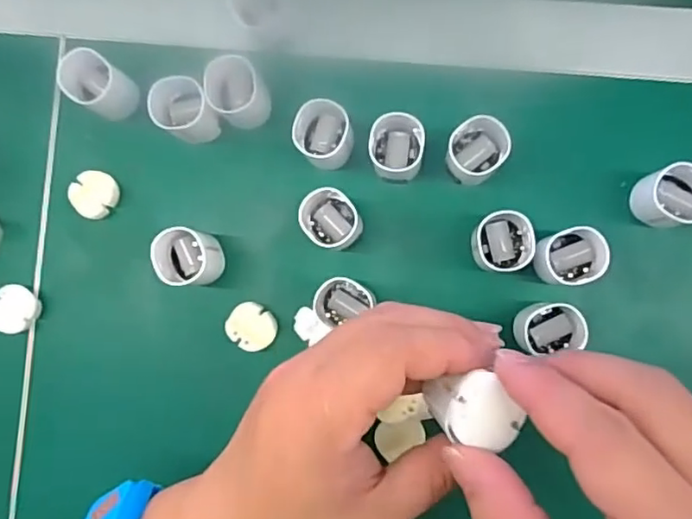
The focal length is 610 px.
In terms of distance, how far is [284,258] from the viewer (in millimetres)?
349

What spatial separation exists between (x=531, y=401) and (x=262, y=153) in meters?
0.218

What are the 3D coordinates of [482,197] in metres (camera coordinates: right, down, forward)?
(0.076, -0.035, 0.338)

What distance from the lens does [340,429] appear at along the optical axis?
20.5 centimetres

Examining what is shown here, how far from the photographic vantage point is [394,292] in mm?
346

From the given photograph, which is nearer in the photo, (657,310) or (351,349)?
(351,349)

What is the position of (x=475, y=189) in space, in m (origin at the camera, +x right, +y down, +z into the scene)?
(0.072, -0.039, 0.338)

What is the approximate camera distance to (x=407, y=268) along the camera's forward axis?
0.345m

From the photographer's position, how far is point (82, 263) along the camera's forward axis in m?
0.365

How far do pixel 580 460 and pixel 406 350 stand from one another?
0.207 ft

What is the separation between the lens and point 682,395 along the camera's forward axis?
18.7 centimetres

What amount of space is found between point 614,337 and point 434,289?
0.334ft

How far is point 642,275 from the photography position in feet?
1.077

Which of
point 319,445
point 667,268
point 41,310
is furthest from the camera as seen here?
point 41,310

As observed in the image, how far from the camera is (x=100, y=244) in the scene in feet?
1.190

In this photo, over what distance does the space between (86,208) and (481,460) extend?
0.268 meters

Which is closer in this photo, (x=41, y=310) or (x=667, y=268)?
(x=667, y=268)

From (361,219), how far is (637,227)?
0.151 m

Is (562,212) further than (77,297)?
No

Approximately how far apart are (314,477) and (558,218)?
0.657 ft

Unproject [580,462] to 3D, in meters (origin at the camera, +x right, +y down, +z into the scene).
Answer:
(0.068, 0.059, 0.173)

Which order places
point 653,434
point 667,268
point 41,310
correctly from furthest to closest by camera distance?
point 41,310 > point 667,268 > point 653,434

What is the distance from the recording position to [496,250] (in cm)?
32.3
